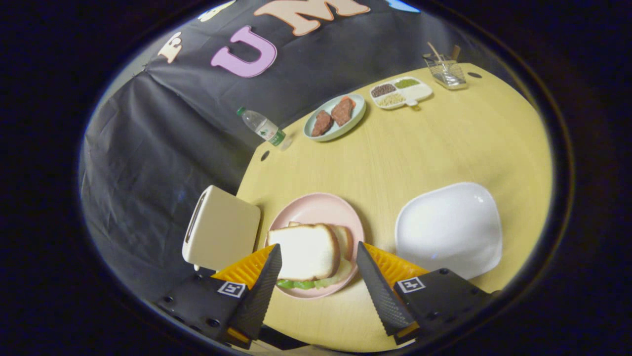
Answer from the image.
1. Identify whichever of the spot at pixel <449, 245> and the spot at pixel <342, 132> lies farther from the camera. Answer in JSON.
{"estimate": "spot at pixel <342, 132>"}
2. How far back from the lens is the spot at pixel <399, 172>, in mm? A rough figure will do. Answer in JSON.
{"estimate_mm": 251}
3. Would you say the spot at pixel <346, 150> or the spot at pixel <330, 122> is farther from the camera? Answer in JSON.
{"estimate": "spot at pixel <330, 122>"}
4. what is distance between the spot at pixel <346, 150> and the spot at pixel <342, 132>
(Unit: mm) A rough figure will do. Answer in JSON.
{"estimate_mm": 56}
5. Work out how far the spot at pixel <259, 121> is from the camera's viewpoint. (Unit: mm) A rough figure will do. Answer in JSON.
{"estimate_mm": 467}
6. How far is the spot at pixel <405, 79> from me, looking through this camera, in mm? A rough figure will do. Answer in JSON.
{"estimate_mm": 319}
